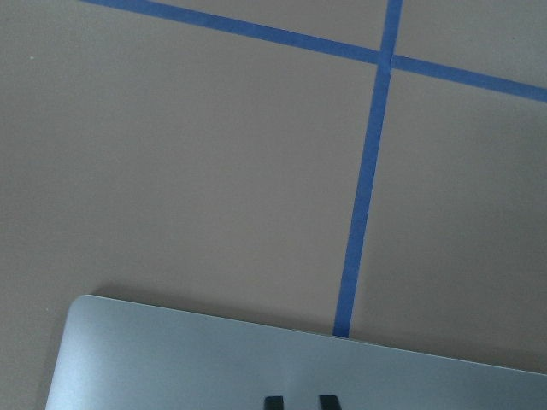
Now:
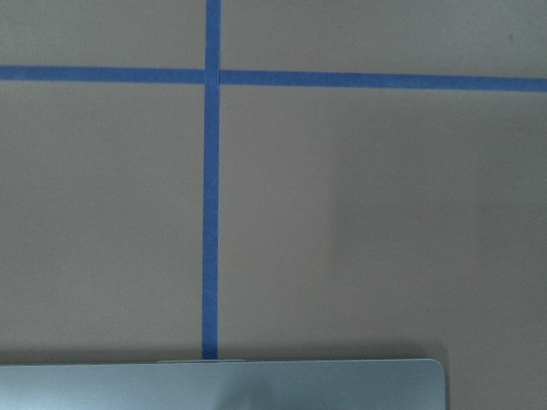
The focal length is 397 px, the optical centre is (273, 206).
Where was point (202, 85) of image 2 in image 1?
[375, 66]
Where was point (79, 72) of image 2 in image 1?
[259, 29]
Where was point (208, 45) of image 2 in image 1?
[386, 29]
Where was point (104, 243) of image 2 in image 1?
[255, 199]
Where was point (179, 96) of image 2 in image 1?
[351, 71]
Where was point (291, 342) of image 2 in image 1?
[423, 335]
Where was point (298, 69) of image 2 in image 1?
[468, 69]
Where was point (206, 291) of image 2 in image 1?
[347, 267]
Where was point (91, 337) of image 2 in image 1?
[225, 291]
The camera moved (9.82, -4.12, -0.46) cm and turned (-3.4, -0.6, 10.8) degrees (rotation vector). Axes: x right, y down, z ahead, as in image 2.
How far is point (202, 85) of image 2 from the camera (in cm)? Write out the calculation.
In image 1: (375, 66)
Lens distortion: small
Without the rotation = (375, 66) rotated by (3.4, 0.6, -10.8) degrees = (351, 21)
Parallax in x = 351 - 202 = 149 px
Pixels from centre = 351 - 273 = 78 px
Depth = (focal length * move right - pixels from centre * move ahead) / parallax = (397 * 9.82 - 78 * (-0.46)) / 149 = (3898.54 - (-35.88)) / 149 = 3934.42 / 149 = 26.4 cm
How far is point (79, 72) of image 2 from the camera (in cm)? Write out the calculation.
In image 1: (259, 29)
Lens distortion: small
Without the rotation = (259, 29) rotated by (3.4, 0.6, -10.8) degrees = (227, 6)
Parallax in x = 227 - 79 = 148 px
Pixels from centre = 227 - 273 = -46 px
Depth = (focal length * move right - pixels from centre * move ahead) / parallax = (397 * 9.82 - (-46) * (-0.46)) / 148 = (3898.54 - 21.16) / 148 = 3877.38 / 148 = 26.2 cm
